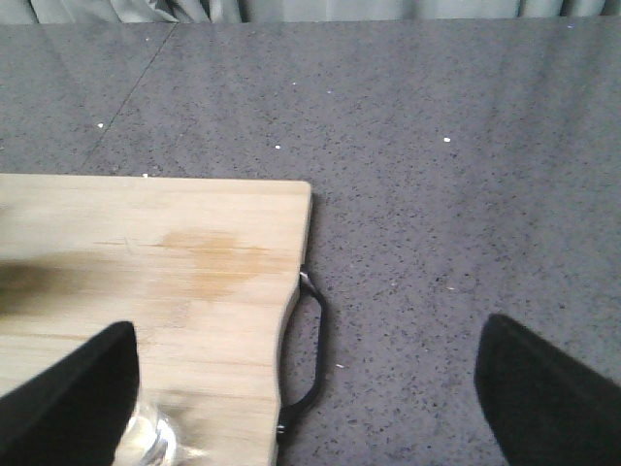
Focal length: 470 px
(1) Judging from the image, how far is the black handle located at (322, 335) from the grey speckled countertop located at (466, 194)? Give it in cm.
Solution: 17.3 cm.
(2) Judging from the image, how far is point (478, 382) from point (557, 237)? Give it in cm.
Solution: 26.6 cm.
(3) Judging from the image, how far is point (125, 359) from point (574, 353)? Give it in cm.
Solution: 27.0 cm.
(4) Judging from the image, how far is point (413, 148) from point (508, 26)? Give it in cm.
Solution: 25.8 cm.
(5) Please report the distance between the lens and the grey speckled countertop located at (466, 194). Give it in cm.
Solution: 38.2 cm.
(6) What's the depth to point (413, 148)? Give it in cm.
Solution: 42.7 cm.
